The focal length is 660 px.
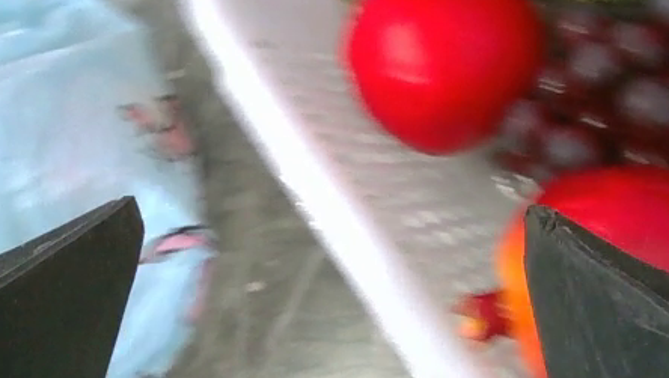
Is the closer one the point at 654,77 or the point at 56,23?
the point at 654,77

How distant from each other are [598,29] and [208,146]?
23.7cm

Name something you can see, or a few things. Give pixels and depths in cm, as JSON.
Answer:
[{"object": "red-orange fruit", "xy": [642, 235], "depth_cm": 17.5}]

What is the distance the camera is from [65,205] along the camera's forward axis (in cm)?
23.8

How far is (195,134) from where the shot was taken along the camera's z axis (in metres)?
0.392

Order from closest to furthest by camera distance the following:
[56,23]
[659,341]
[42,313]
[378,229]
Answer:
1. [659,341]
2. [42,313]
3. [378,229]
4. [56,23]

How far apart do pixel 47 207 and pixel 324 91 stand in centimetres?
11.5

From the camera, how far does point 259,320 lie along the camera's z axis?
0.358 meters

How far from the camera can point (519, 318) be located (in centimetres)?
19.1

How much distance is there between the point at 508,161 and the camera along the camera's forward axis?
25.0 centimetres

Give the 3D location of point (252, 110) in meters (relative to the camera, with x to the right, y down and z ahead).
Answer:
(-0.031, -0.030, 0.248)

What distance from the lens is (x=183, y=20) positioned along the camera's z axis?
408 millimetres

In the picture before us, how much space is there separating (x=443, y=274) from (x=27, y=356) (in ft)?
0.506

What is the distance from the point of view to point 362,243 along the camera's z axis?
220 mm

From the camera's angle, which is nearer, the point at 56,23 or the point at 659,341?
the point at 659,341

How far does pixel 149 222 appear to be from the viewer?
243 mm

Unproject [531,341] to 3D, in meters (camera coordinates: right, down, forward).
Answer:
(0.057, 0.044, 0.193)

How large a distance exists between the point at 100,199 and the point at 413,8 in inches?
5.31
